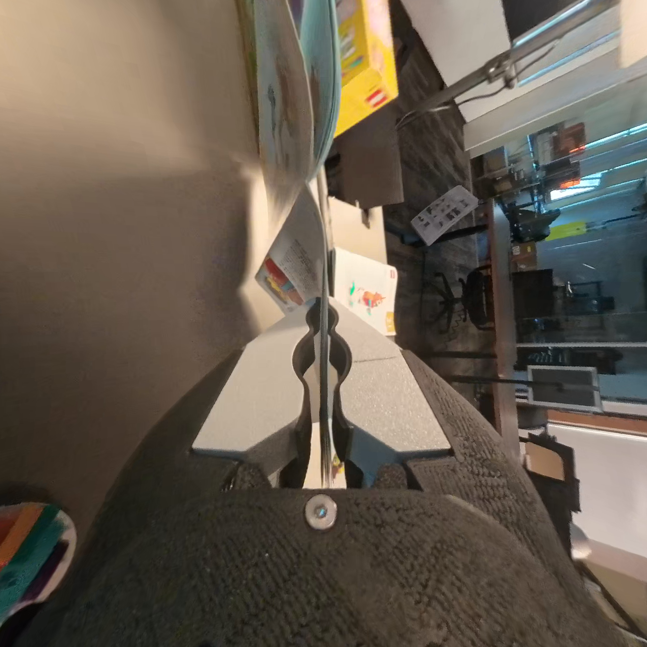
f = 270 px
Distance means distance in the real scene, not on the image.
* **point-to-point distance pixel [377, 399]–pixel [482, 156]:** 250.9 inches
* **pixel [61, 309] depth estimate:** 6.7 inches
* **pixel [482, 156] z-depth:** 193.0 inches
